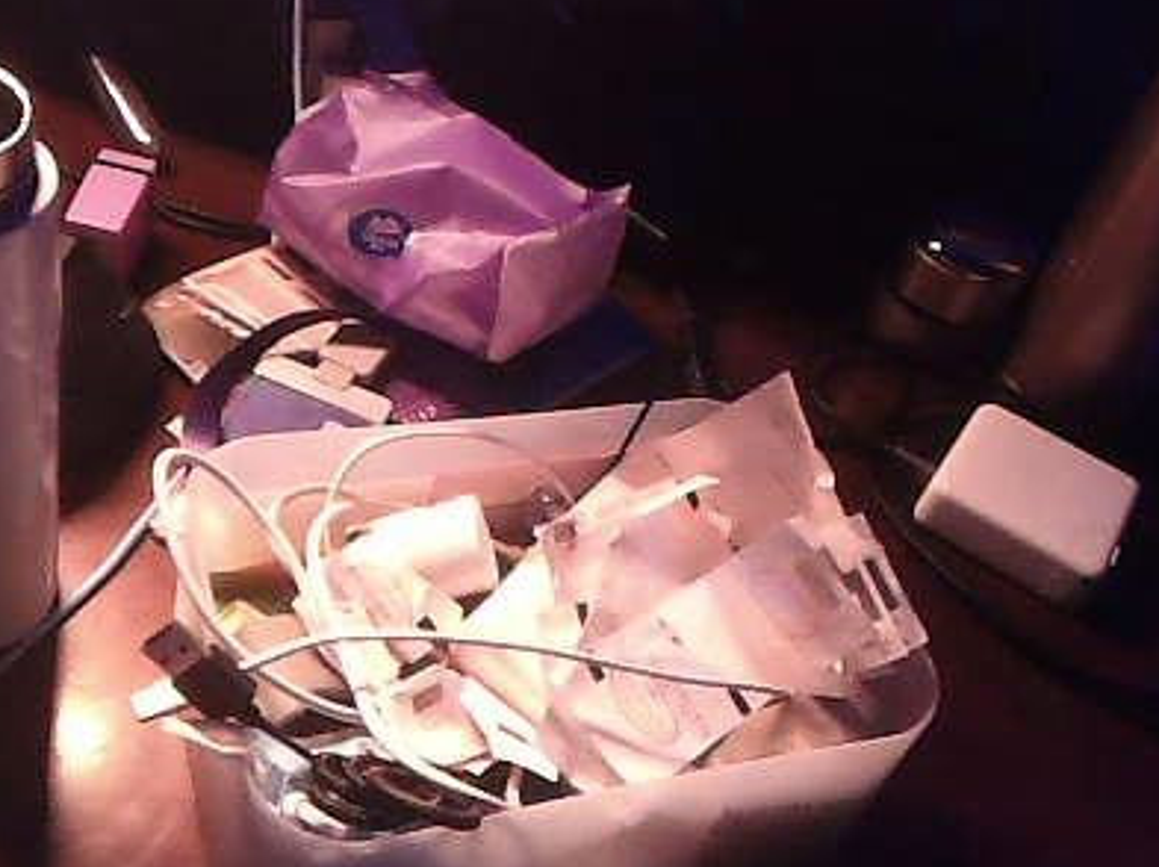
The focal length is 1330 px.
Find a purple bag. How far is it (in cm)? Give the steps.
Location: (396, 193)
Endpoints: (292, 130), (592, 301)
Apparent span = √((592 − 292)² + (301 − 130)²) = 345 px
Actual span ≈ 15.2 cm
Depth = focal length × actual span ÷ apparent span = 1330 × 15.2 ÷ 345 = 58.6 cm
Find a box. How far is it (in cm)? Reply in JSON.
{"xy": [582, 859], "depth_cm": 39.0}
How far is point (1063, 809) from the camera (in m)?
0.50
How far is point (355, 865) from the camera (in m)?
0.35
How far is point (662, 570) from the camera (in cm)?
44.9
